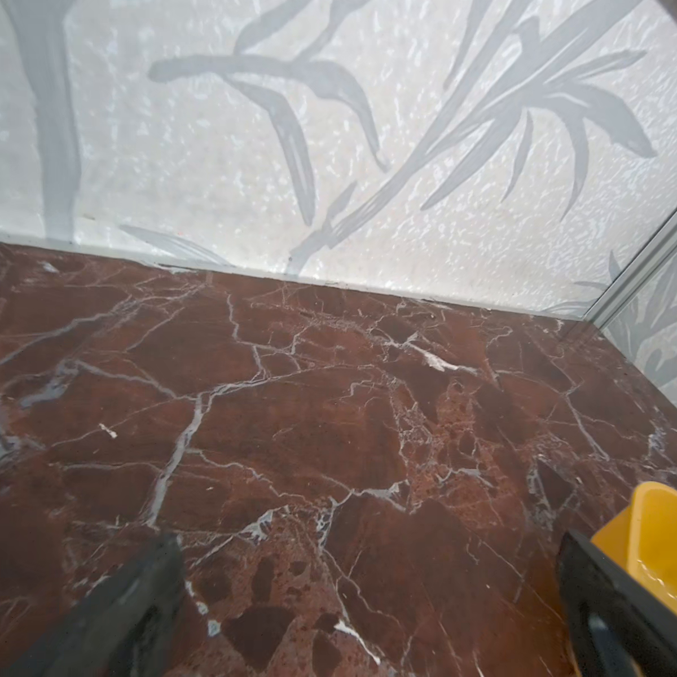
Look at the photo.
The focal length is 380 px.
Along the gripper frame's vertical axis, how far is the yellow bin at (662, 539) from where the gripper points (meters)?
The gripper should go 0.172 meters down.

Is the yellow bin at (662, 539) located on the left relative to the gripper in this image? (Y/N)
N

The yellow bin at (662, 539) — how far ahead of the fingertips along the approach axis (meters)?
About 0.130 meters, forward only.

